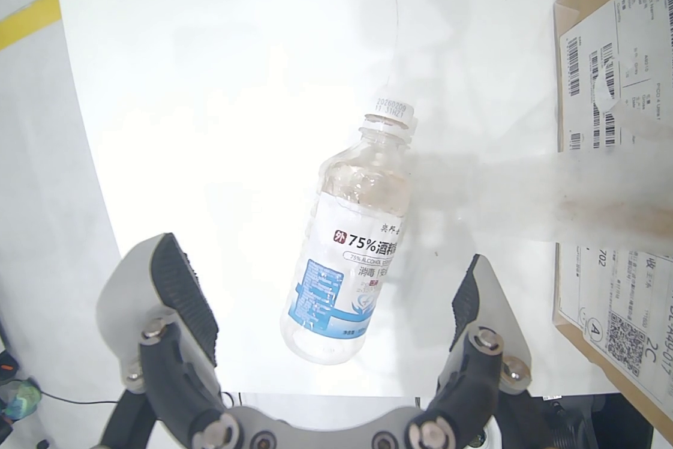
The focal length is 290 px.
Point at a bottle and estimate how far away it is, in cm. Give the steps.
Position in the image: (354, 228)
Edges: (318, 362), (388, 98)
Size in pixels = sqrt((388 - 318)**2 + (362 - 98)**2) = 273 px
Real size ~ 17.3 cm
Depth = focal length * real size / size in pixels = 290 * 17.3 / 273 = 18.4 cm
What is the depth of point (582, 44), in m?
0.153
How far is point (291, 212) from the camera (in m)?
0.240
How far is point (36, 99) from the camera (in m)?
0.930
